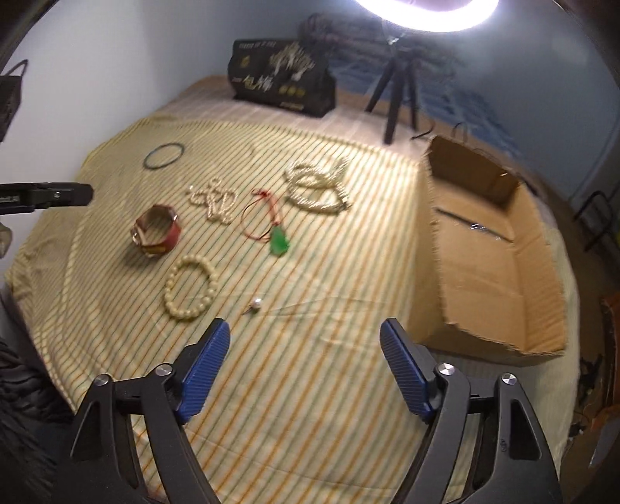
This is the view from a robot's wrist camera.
* **distance the yellow striped cloth at (329, 348) to the black tripod at (393, 97) (millimetres):** 380
* **depth of pixel (338, 105) (millimetres):** 419
* **the yellow striped cloth at (329, 348) distance to camera (millimetres):** 174
* **pixel (401, 401) camera distance (millimetres):** 150
* **distance from camera to the black tripod at (393, 97) (millimetres):** 309
* **nearer of pixel (318, 203) and pixel (140, 359):** pixel (140, 359)
